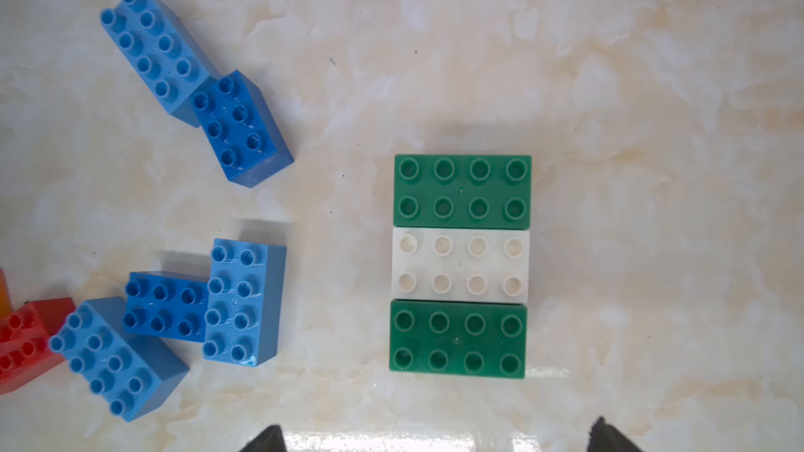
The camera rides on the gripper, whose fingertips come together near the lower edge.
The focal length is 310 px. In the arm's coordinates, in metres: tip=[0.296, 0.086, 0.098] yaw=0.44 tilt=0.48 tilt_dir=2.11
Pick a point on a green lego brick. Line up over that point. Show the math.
Green lego brick: at (450, 191)
Going straight down, the gripper lands at: (449, 366)
Gap right in the image ≈ 0.002 m
Gap up in the image ≈ 0.085 m
Image right, in the arm's axes = (cos(yaw), sin(yaw)) = (cos(0.44), sin(0.44)) = (0.905, 0.426)
Image up, in the arm's axes = (-sin(yaw), cos(yaw)) = (-0.426, 0.905)
Move = gap right × image right + gap up × image up = 0.002 × (0.905, 0.426) + 0.085 × (-0.426, 0.905) = (-0.034, 0.078) m
Target = tip + move = (0.296, 0.086) + (-0.034, 0.078) = (0.262, 0.164) m
Length of the move = √((-0.034)² + 0.078²) = 0.085 m
Already lined up (within 0.02 m)? 0.085 ≥ 0.02, so no
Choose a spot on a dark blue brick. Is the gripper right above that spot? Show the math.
Dark blue brick: at (235, 118)
Going straight down, the gripper lands at: (449, 366)
Gap right in the image ≈ -0.114 m
Gap up in the image ≈ 0.127 m
Image right, in the arm's axes = (cos(yaw), sin(yaw)) = (cos(0.44), sin(0.44)) = (0.905, 0.426)
Image up, in the arm's axes = (-sin(yaw), cos(yaw)) = (-0.426, 0.905)
Move = gap right × image right + gap up × image up = -0.114 × (0.905, 0.426) + 0.127 × (-0.426, 0.905) = (-0.157, 0.066) m
Target = tip + move = (0.296, 0.086) + (-0.157, 0.066) = (0.139, 0.152) m
Length of the move = √((-0.157)² + 0.066²) = 0.170 m
Lined up (within 0.02 m)? 0.170 ≥ 0.02, so no
